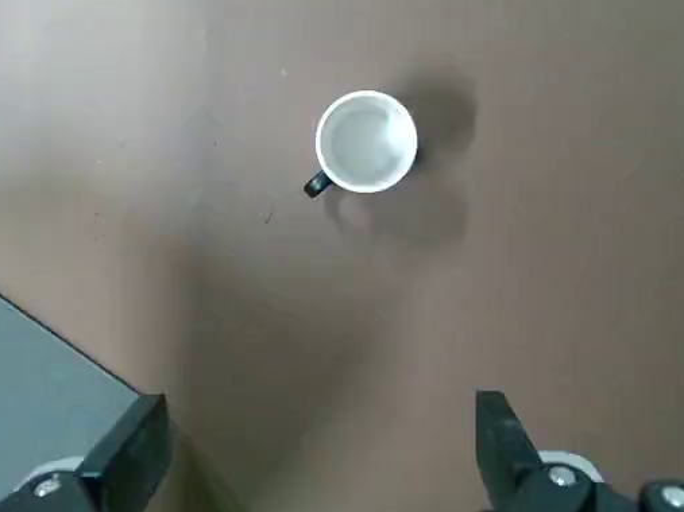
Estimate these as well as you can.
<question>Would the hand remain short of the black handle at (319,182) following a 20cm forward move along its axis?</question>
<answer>Yep.</answer>
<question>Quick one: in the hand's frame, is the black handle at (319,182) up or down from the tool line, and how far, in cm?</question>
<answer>Go 4.5cm up.</answer>
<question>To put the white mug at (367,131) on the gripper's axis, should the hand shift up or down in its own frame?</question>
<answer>The gripper should go up.</answer>
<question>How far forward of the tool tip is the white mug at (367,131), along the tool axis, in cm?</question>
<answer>42.7cm ahead.</answer>
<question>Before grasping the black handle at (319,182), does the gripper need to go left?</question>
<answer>Yep.</answer>
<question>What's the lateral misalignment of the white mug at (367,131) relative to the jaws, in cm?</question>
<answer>Close to 2.0cm to the right.</answer>
